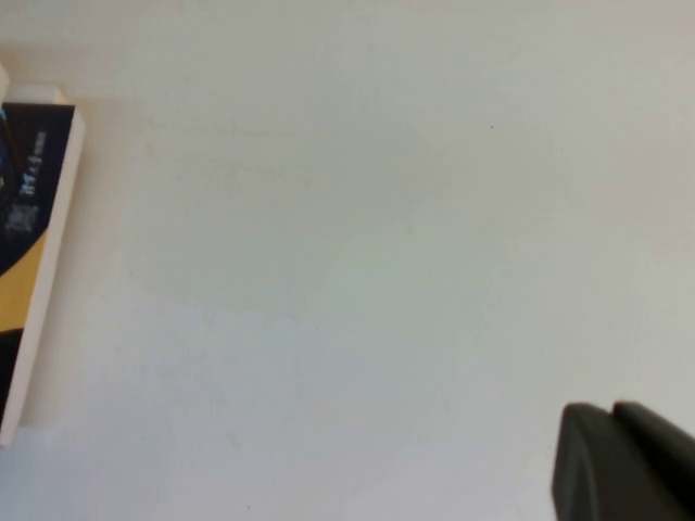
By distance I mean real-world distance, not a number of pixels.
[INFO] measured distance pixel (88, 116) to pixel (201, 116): 6.4cm
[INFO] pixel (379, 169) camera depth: 36.9cm
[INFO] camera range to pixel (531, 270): 35.1cm
